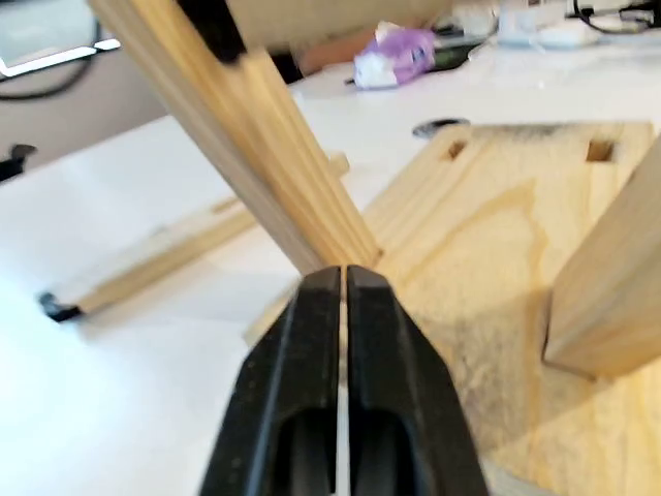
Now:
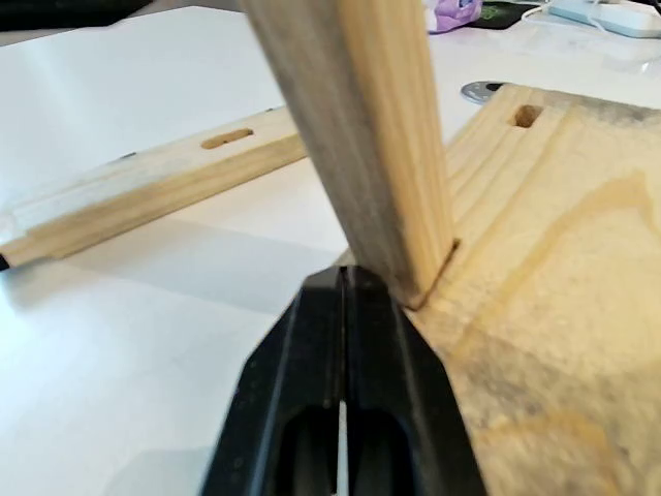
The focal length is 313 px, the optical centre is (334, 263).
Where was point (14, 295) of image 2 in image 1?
[82, 333]
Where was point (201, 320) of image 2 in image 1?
[215, 330]
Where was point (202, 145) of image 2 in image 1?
[209, 210]
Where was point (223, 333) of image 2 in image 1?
[230, 335]
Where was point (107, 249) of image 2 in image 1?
[147, 294]
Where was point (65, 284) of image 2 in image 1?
[119, 322]
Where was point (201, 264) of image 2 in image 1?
[213, 293]
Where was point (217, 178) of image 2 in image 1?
[221, 231]
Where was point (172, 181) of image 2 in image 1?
[189, 238]
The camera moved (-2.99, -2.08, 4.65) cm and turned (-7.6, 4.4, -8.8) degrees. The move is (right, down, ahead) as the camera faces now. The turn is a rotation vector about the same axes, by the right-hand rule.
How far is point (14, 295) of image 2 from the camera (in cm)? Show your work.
Same point in image 1: (82, 333)
Lens distortion: small
With the camera's turn undone = (82, 333) rotated by (7.6, -4.4, 8.8) degrees = (38, 251)
Parallax in y = 251 - 295 = -44 px
Pixels from centre = 251 - 263 = -12 px
Depth = (focal length · move down - pixels from centre · move ahead) / parallax = (313 · (-2.08) - (-12) · 4.65) / (-44) = (-651.04 - (-55.8)) / (-44) = -595.24 / (-44) = 13.5 cm
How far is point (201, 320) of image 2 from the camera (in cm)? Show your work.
Same point in image 1: (215, 330)
Lens distortion: small
With the camera's turn undone = (215, 330) rotated by (7.6, -4.4, 8.8) degrees = (183, 268)
Parallax in y = 268 - 320 = -52 px
Pixels from centre = 268 - 263 = 5 px
Depth = (focal length · move down - pixels from centre · move ahead) / parallax = (313 · (-2.08) - 5 · 4.65) / (-52) = (-651.04 - 23.25) / (-52) = -674.29 / (-52) = 13.0 cm
